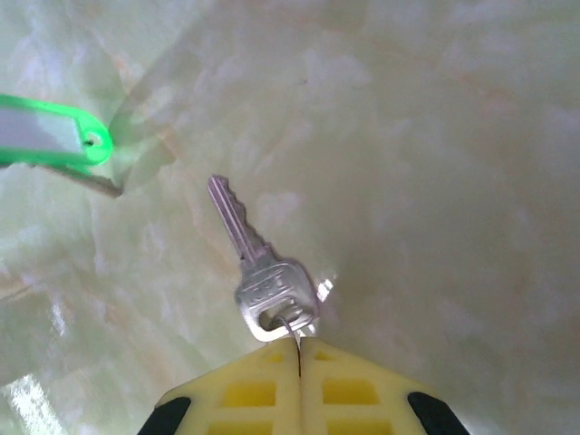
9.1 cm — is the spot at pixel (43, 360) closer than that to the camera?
No
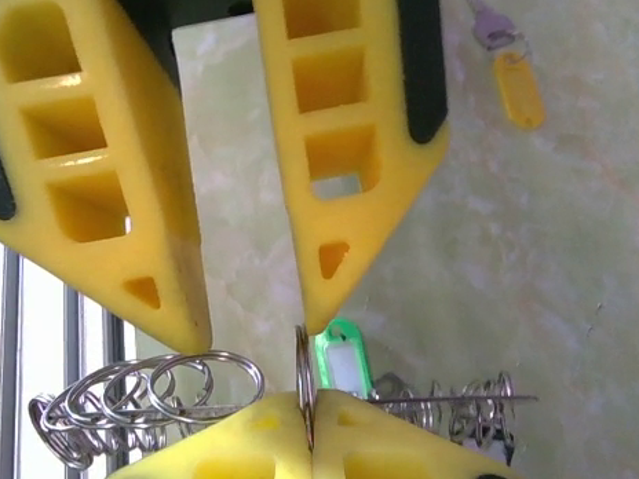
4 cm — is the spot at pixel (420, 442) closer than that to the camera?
No
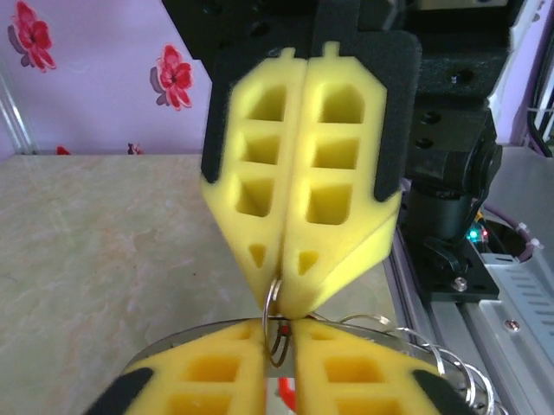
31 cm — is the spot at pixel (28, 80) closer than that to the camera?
No
